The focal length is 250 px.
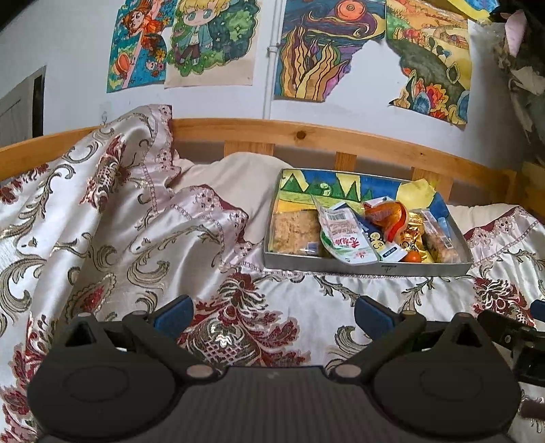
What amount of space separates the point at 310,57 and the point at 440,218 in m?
0.470

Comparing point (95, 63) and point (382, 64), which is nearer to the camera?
point (382, 64)

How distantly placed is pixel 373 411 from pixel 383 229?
377 mm

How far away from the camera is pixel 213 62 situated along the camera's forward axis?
0.523 m

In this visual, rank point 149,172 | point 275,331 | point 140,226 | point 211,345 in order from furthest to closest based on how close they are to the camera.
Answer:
point 149,172, point 140,226, point 275,331, point 211,345

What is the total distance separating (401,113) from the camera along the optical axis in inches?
20.21

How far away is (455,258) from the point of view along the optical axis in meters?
0.336

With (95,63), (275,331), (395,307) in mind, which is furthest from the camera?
(95,63)

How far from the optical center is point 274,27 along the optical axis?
1.524ft

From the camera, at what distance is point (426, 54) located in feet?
1.388

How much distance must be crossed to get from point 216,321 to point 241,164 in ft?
1.099

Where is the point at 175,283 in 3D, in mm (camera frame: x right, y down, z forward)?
(-103, 48, 244)

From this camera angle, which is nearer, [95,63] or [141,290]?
[141,290]

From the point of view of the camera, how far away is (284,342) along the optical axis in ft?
0.800

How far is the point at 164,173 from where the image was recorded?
41.2cm

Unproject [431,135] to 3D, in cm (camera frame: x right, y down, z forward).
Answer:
(40.1, -26.1, 51.7)

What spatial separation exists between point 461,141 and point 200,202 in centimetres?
66.0

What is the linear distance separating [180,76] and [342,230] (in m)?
0.583

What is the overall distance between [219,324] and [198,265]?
8.8 centimetres

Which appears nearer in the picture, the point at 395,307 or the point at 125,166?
the point at 395,307

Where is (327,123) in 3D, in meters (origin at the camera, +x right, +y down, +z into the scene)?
(0.128, -0.274, 0.560)

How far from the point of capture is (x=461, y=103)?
1.509 ft

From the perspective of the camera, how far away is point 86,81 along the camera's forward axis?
57.1 cm
